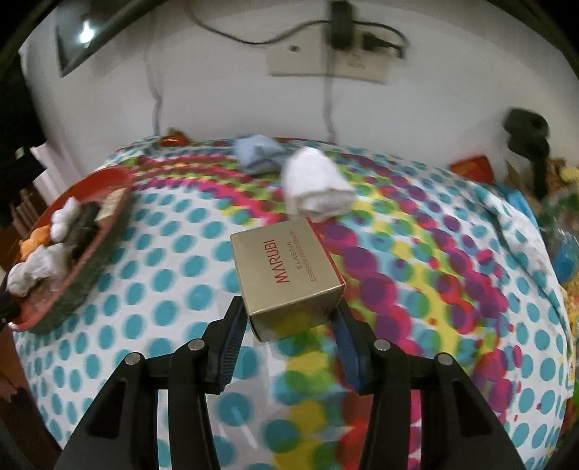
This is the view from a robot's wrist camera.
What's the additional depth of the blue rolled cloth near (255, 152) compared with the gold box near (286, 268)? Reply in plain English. Roughly 13.9 centimetres farther from the camera.
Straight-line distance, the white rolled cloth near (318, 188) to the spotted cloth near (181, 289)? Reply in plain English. Roughly 14.6 centimetres.
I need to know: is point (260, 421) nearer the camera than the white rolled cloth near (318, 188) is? yes
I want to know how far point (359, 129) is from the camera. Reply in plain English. Depth: 29.7 centimetres.
